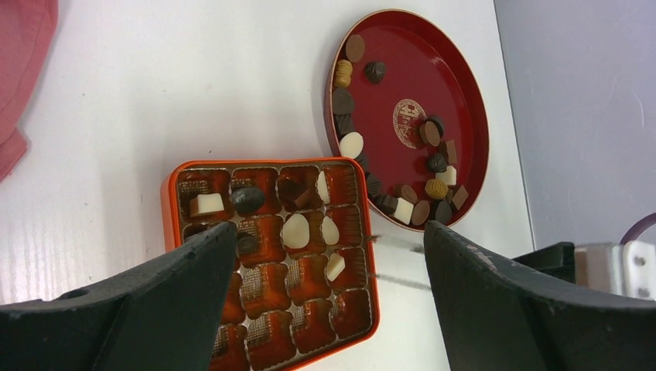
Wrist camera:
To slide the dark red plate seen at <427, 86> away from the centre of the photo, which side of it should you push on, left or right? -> Left.
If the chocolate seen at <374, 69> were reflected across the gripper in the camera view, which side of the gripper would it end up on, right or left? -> Left.
